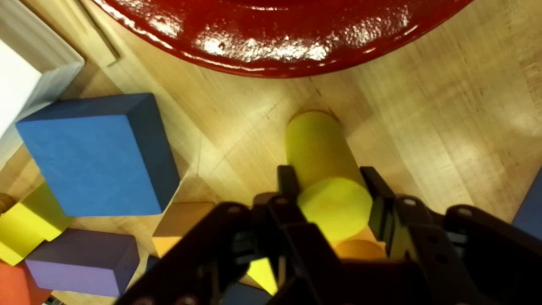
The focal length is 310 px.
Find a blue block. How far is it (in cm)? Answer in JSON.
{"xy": [95, 139], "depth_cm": 18.6}
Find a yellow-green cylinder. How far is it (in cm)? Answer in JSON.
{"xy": [333, 199], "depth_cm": 14.3}
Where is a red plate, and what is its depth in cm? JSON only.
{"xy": [264, 38], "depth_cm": 16.1}
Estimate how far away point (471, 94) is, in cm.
18.5
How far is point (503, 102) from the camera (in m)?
0.185
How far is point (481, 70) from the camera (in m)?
0.177
